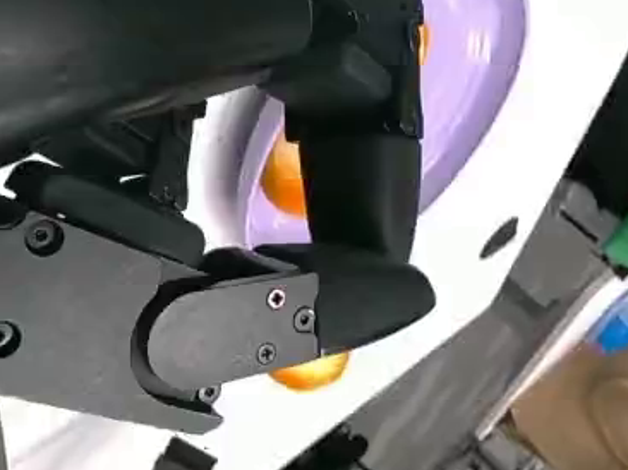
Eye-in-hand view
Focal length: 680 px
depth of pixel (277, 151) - 30.6 centimetres
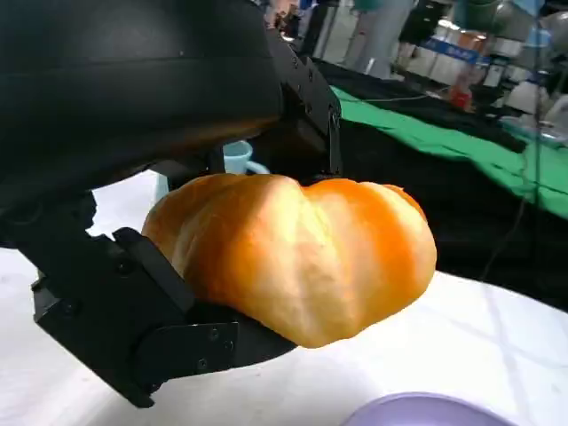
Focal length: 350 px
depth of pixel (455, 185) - 60.4 centimetres
